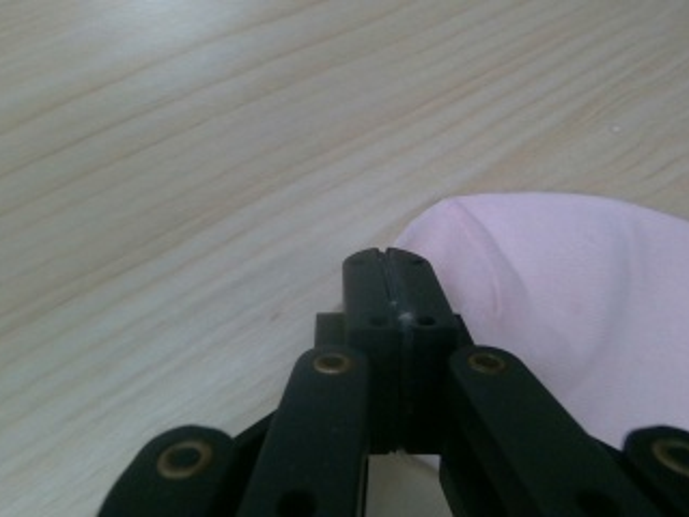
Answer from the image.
In this photo, of point (515, 406) and the pink cloth at (625, 324), the one closer to the camera is point (515, 406).
In this image, the depth of point (59, 169) is roughly twelve centimetres.
Relative to the camera, point (382, 431) sits at a depth of eight centimetres.
Point (399, 261) is at a depth of ten centimetres.
